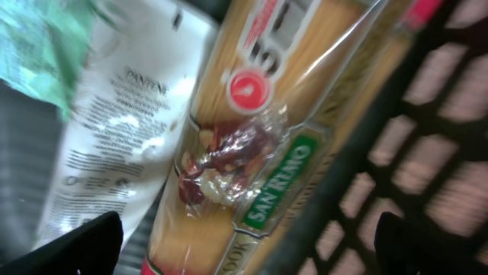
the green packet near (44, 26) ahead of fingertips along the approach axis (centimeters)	5.2
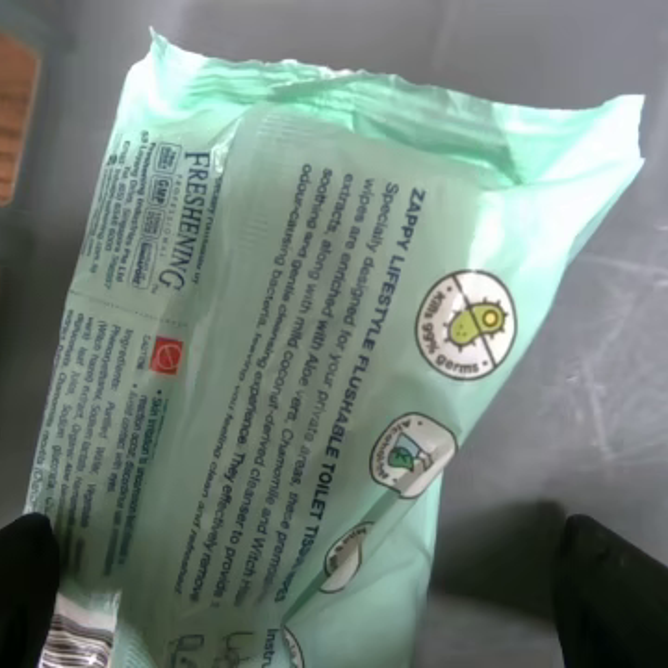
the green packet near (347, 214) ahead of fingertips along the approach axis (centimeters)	0.5
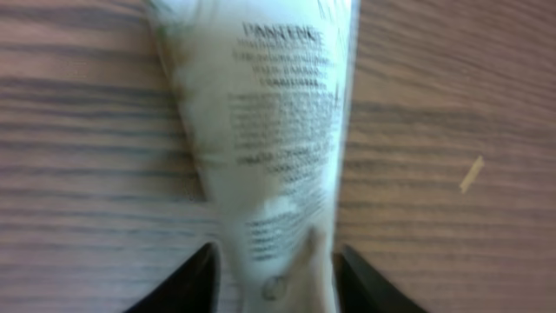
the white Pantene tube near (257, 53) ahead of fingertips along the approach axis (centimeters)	1.8
